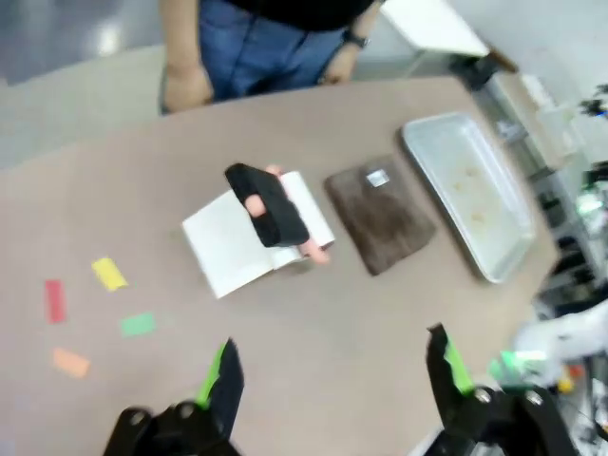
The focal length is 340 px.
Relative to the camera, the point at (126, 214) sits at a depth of 38 cm.
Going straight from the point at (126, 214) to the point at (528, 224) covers 84 cm.
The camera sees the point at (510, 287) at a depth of 64 cm.
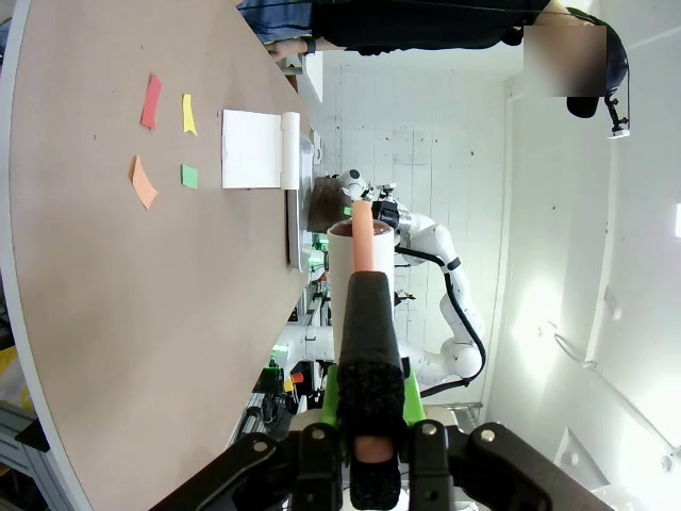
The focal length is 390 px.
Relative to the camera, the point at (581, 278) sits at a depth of 239 cm.
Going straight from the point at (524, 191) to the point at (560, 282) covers 108 cm.
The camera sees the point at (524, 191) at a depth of 339 cm.
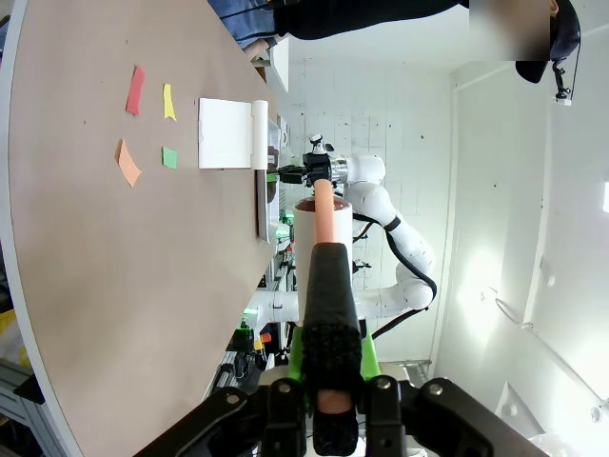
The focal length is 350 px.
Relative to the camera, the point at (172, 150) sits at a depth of 38 cm.
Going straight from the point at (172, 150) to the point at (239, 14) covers 47 cm.
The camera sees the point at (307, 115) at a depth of 386 cm.
